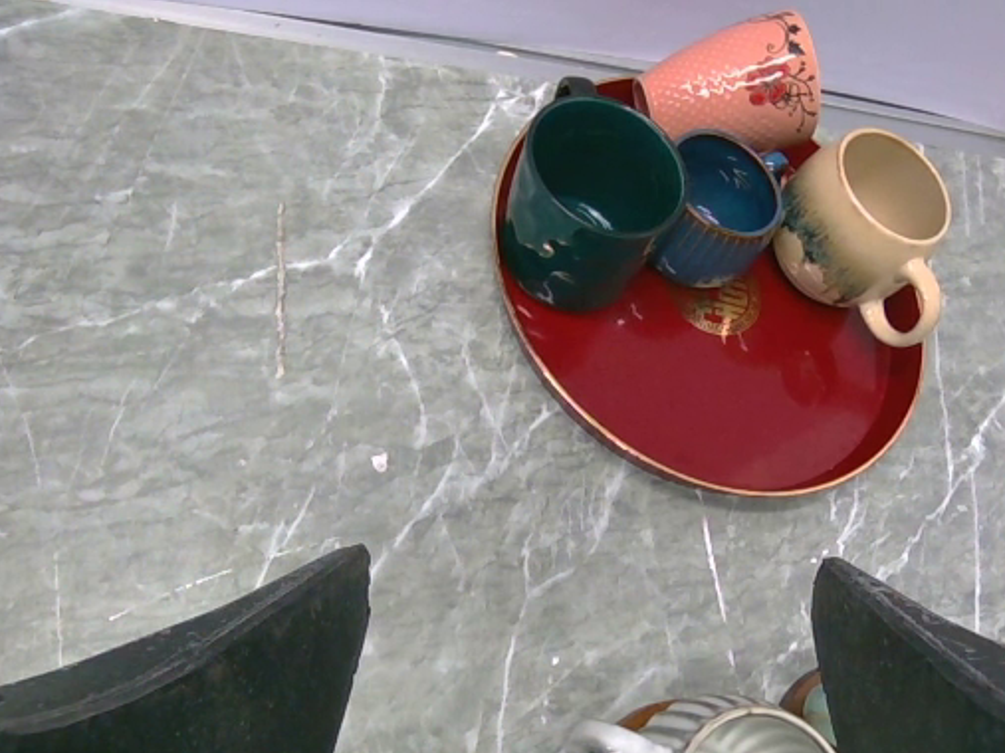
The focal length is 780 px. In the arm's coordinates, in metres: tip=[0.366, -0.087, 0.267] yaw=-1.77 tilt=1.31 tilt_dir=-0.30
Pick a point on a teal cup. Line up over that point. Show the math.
Teal cup: at (597, 181)
Spot straight below the gripper: (418, 713)
Gap right in the picture: about 0.060 m
Gap up in the picture: about 0.297 m
Picture right, in the arm's axes = (cos(yaw), sin(yaw)) = (cos(-1.77), sin(-1.77)) = (-0.198, -0.980)
Picture up, in the arm's axes = (-sin(yaw), cos(yaw)) = (0.980, -0.198)
Move = gap right * picture right + gap up * picture up = 0.060 * (-0.198, -0.980) + 0.297 * (0.980, -0.198) = (0.279, -0.118) m
Target = tip + move = (0.366, -0.087) + (0.279, -0.118) = (0.645, -0.205) m
Distance to move = sqrt(0.279^2 + (-0.118)^2) = 0.303 m
Lined up to begin with (within 0.02 m)? 0.303 >= 0.02, so no
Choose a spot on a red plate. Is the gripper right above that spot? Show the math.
Red plate: at (752, 389)
Spot straight below the gripper: (418, 713)
Gap right in the picture: about 0.182 m
Gap up in the picture: about 0.207 m
Picture right, in the arm's axes = (cos(yaw), sin(yaw)) = (cos(-1.77), sin(-1.77)) = (-0.198, -0.980)
Picture up, in the arm's axes = (-sin(yaw), cos(yaw)) = (0.980, -0.198)
Move = gap right * picture right + gap up * picture up = 0.182 * (-0.198, -0.980) + 0.207 * (0.980, -0.198) = (0.167, -0.219) m
Target = tip + move = (0.366, -0.087) + (0.167, -0.219) = (0.533, -0.306) m
Distance to move = sqrt(0.167^2 + (-0.219)^2) = 0.275 m
Lined up (within 0.02 m)? 0.275 >= 0.02, so no
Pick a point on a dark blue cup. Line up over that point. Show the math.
Dark blue cup: at (712, 256)
Spot straight below the gripper: (418, 713)
Gap right in the picture: about 0.133 m
Gap up in the picture: about 0.261 m
Picture right, in the arm's axes = (cos(yaw), sin(yaw)) = (cos(-1.77), sin(-1.77)) = (-0.198, -0.980)
Picture up, in the arm's axes = (-sin(yaw), cos(yaw)) = (0.980, -0.198)
Move = gap right * picture right + gap up * picture up = 0.133 * (-0.198, -0.980) + 0.261 * (0.980, -0.198) = (0.229, -0.182) m
Target = tip + move = (0.366, -0.087) + (0.229, -0.182) = (0.595, -0.269) m
Distance to move = sqrt(0.229^2 + (-0.182)^2) = 0.293 m
Lined up to begin with (within 0.02 m)? 0.293 >= 0.02, so no
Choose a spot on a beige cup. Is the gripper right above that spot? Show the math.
Beige cup: at (881, 246)
Spot straight below the gripper: (418, 713)
Gap right in the picture: about 0.224 m
Gap up in the picture: about 0.268 m
Picture right, in the arm's axes = (cos(yaw), sin(yaw)) = (cos(-1.77), sin(-1.77)) = (-0.198, -0.980)
Picture up, in the arm's axes = (-sin(yaw), cos(yaw)) = (0.980, -0.198)
Move = gap right * picture right + gap up * picture up = 0.224 * (-0.198, -0.980) + 0.268 * (0.980, -0.198) = (0.218, -0.273) m
Target = tip + move = (0.366, -0.087) + (0.218, -0.273) = (0.584, -0.360) m
Distance to move = sqrt(0.218^2 + (-0.273)^2) = 0.349 m
Lined up (within 0.02 m)? 0.349 >= 0.02, so no
